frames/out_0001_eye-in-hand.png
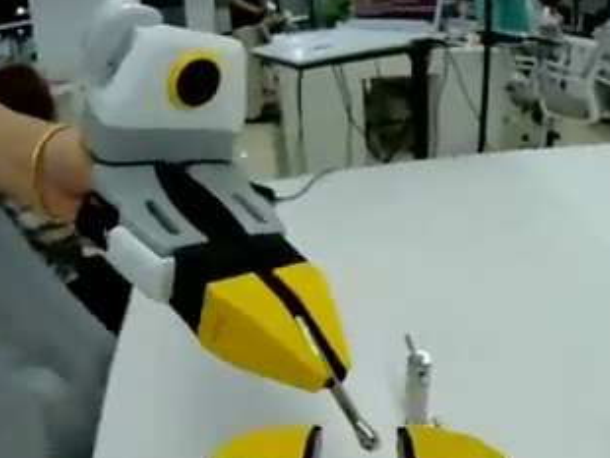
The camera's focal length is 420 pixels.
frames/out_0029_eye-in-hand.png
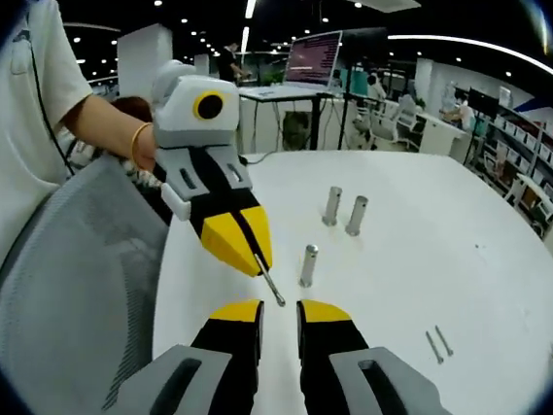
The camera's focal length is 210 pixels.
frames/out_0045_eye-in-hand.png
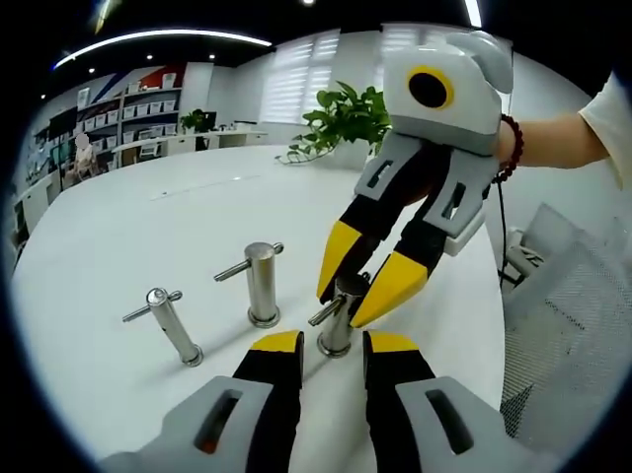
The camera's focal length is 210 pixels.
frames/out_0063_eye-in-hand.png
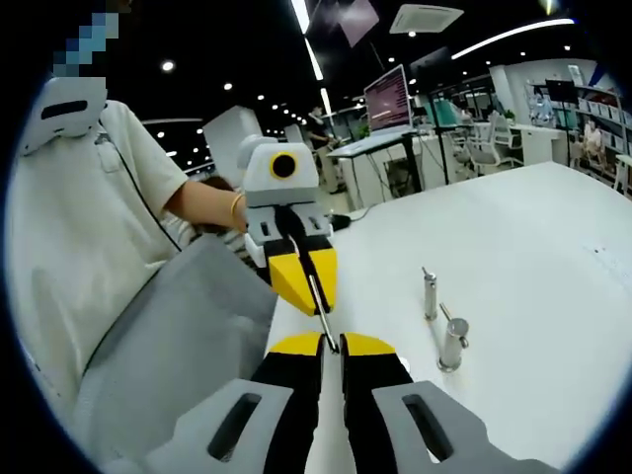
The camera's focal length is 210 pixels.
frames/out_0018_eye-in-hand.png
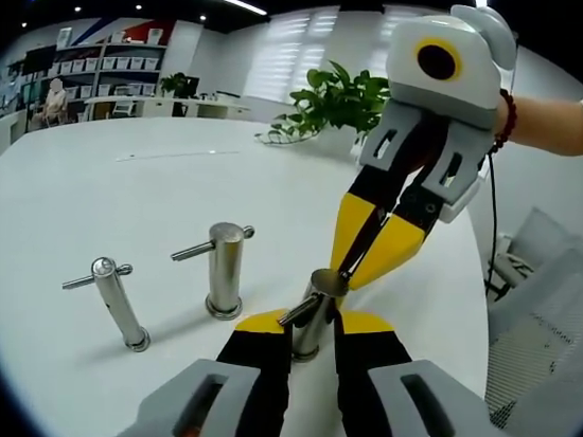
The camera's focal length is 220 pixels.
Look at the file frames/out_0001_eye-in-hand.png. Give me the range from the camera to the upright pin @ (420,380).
Roughly 20.1 cm.
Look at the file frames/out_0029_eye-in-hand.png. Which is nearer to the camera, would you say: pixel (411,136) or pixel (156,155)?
Pixel (156,155).
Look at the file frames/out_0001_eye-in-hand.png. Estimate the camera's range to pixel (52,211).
Roughly 21.8 cm.
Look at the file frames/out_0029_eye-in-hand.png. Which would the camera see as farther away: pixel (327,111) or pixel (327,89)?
Pixel (327,111).
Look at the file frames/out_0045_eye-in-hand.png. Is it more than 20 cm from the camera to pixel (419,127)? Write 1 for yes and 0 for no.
0
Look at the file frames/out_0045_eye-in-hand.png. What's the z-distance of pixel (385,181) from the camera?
Roughly 12.4 cm.
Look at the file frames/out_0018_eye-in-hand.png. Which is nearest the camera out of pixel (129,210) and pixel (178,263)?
Pixel (178,263).
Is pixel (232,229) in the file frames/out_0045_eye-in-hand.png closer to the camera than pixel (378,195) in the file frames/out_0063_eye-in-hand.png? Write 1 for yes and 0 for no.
1
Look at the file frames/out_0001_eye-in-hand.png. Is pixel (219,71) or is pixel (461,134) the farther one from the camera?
Pixel (461,134).
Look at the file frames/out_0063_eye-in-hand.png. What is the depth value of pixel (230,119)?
Roughly 346.9 cm.
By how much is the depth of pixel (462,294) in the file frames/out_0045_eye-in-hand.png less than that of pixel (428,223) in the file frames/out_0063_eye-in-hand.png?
19.0 cm.
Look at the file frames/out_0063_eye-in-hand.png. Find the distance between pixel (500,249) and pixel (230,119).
Roughly 468.4 cm.
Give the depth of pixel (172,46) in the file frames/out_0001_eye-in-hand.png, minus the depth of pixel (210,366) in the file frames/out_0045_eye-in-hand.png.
5.5 cm.
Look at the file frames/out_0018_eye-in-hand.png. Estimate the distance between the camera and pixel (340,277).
Roughly 10.6 cm.
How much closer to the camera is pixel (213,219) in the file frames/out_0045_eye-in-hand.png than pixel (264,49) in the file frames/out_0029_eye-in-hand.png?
411.1 cm.
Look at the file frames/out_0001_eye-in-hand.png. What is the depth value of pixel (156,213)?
Roughly 16.3 cm.
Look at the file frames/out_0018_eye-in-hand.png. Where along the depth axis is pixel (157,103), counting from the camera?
Roughly 209.2 cm.
